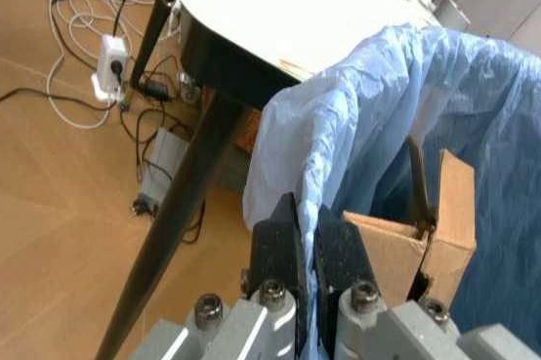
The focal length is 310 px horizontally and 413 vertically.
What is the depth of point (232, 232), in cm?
116.5
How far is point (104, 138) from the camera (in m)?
1.024
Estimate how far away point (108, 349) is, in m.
0.581
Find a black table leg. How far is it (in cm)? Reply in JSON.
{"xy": [216, 128], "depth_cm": 35.9}
